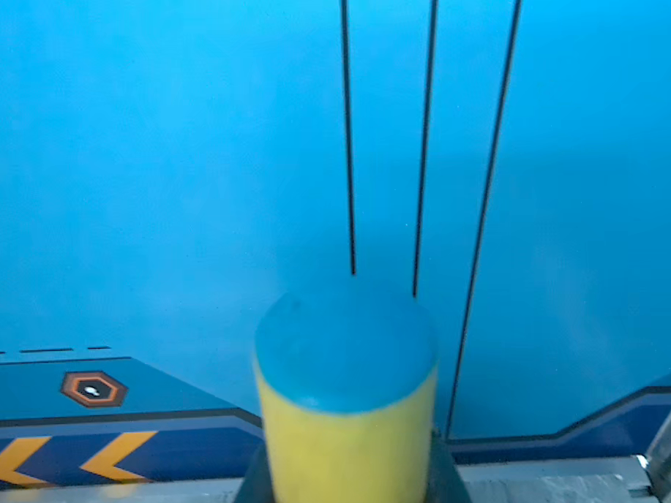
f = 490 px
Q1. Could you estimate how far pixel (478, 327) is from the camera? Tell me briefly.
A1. 33 centimeters, roughly.

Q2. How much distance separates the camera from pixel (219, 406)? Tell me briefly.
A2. About 39 centimeters.

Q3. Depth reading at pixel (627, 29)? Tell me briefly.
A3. About 20 centimeters from the camera.

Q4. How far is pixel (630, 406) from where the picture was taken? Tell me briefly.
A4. The depth is 40 centimeters.

